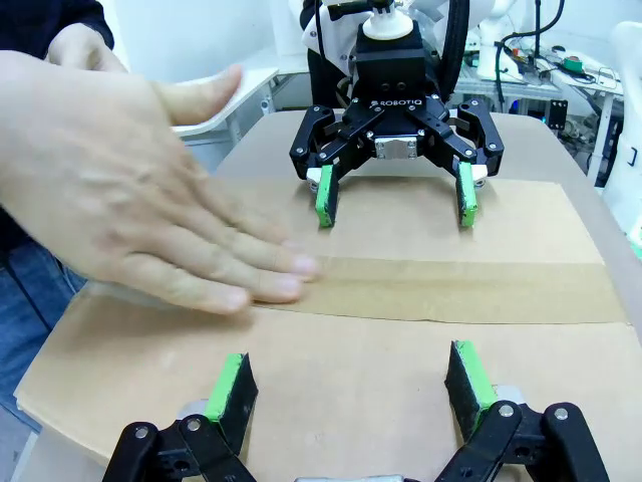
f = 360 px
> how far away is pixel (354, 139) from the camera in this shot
The camera sees pixel (354, 139) at a depth of 24.0 cm.
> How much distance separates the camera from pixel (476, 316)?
The distance from the camera to pixel (476, 316) is 16.6 cm.
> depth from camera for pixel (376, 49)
Seen from the camera, pixel (376, 49) lies at a depth of 21.7 cm.
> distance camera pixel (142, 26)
Along the camera's viewing axis, pixel (142, 26) is 135.9 cm out.
